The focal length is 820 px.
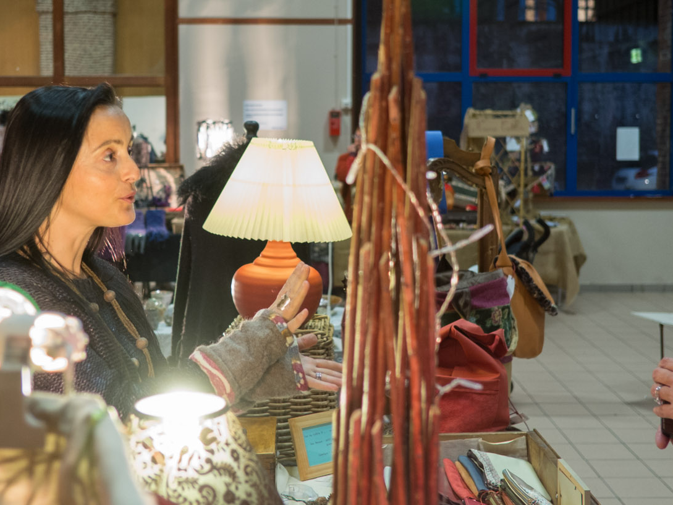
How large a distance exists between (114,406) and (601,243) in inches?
315

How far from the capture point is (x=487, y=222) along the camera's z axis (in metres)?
2.89

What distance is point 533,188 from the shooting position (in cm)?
838

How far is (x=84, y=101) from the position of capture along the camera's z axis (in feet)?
4.97

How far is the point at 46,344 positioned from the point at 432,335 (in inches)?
12.2

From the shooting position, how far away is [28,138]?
1.48 m

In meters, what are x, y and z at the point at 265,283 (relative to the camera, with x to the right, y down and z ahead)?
(-0.16, 0.07, 1.87)

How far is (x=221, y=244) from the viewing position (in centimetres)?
284

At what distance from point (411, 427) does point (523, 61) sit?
856cm

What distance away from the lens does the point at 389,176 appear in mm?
665

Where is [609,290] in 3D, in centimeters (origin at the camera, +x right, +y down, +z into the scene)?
(293, 41, 872)

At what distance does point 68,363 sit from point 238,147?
2.39 metres

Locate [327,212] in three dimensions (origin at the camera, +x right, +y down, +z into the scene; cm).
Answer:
(-2, -10, 204)

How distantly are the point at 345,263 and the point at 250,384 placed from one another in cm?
558

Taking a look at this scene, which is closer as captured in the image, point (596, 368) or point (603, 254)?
point (596, 368)

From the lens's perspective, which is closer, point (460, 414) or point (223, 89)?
point (460, 414)

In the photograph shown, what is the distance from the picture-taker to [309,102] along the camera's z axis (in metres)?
8.22

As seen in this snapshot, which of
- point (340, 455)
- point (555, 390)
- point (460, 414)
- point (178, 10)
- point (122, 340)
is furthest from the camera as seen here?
point (178, 10)

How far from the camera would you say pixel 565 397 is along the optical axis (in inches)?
191

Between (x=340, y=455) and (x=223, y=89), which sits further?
(x=223, y=89)

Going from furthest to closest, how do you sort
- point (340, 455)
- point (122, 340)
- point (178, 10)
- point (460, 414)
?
point (178, 10), point (460, 414), point (122, 340), point (340, 455)

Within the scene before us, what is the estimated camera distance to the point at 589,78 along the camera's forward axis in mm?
8643

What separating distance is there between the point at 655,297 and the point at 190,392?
322 inches
